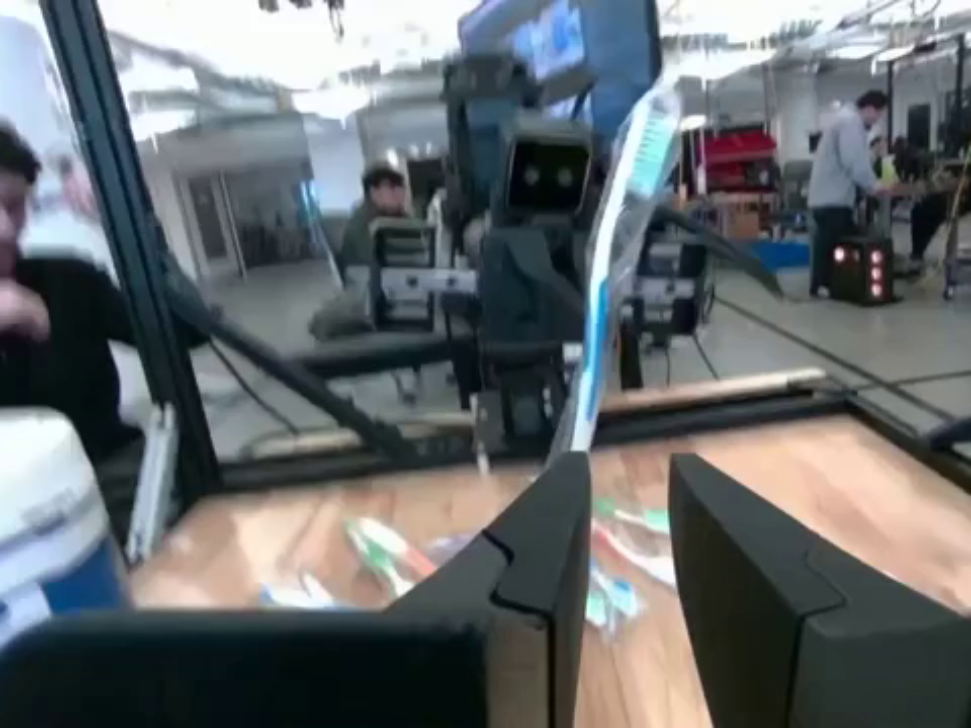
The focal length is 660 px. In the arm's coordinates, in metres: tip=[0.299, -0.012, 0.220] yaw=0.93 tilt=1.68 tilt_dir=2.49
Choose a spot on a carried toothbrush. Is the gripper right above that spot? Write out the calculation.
Carried toothbrush: pixel (607, 263)
Going straight down, the gripper lands: below the image
Offset right in the image ≈ 0.007 m
Offset up in the image ≈ 0.153 m
Image right, in the arm's axes = (cos(yaw), sin(yaw)) = (cos(0.93), sin(0.93)) = (0.598, 0.802)
Image up, in the arm's axes = (-sin(yaw), cos(yaw)) = (-0.802, 0.598)
Move = offset right × image right + offset up × image up = 0.007 × (0.598, 0.802) + 0.153 × (-0.802, 0.598) = (-0.119, 0.097) m
Goal = tip + move = (0.299, -0.012) + (-0.119, 0.097) = (0.180, 0.085) m
Distance to move = √((-0.119)² + 0.097²) = 0.154 m
Lined up (within 0.02 m)? 0.154 ≥ 0.02, so no
